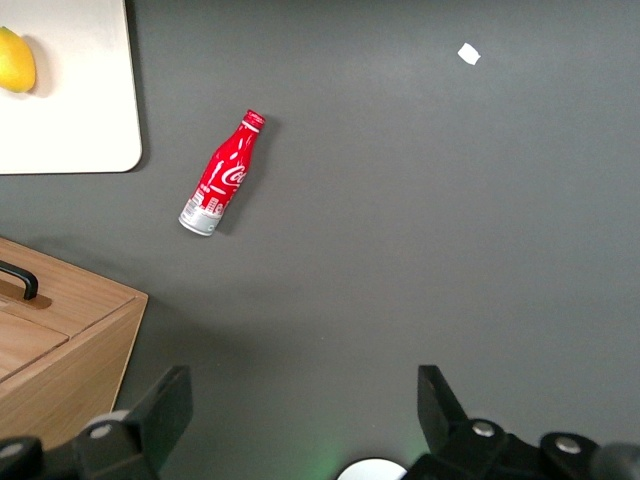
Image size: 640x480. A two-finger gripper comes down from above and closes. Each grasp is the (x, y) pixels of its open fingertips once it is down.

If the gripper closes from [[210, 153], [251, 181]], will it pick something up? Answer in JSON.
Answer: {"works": true}

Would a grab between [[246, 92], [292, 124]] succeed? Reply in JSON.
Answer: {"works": false, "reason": "slips"}

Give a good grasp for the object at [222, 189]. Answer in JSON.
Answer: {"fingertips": [[205, 159], [248, 186]]}

